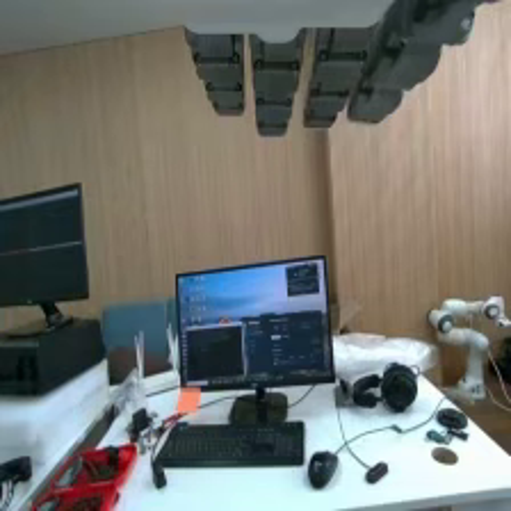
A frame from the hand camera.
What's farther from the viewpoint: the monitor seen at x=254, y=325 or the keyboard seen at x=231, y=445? Probably the monitor.
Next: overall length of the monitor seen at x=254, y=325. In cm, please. My estimate is 53.7 centimeters.
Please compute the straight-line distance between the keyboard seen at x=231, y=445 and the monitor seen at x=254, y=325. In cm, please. About 30.1 centimeters apart.
